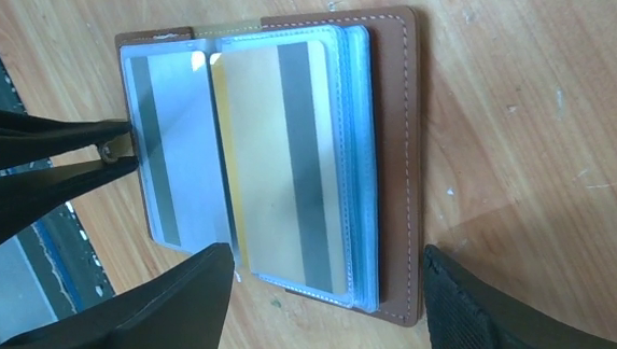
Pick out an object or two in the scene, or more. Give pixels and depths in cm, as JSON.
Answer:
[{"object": "holder", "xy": [395, 153], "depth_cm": 14.3}]

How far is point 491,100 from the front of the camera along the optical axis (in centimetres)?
12.3

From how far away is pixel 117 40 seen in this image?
0.761 feet

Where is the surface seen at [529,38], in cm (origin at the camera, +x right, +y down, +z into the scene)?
(5.5, -3.4, 11.3)

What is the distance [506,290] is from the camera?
133 mm

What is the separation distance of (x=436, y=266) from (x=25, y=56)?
29.9 cm

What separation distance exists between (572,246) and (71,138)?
19.1 centimetres

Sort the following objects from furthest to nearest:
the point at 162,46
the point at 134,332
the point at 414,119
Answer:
the point at 162,46 → the point at 414,119 → the point at 134,332

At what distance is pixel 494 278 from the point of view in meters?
0.135

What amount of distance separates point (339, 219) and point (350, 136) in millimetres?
28

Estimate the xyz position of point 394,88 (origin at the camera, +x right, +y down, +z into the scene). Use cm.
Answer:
(2.6, -2.5, 13.8)

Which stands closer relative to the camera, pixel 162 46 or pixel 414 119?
pixel 414 119

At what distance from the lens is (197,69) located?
0.179 meters

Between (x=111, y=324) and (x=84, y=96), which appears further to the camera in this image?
(x=84, y=96)

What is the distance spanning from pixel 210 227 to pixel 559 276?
134 mm

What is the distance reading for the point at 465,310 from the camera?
0.093 metres

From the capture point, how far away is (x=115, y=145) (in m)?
0.223

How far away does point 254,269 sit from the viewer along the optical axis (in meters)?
0.185
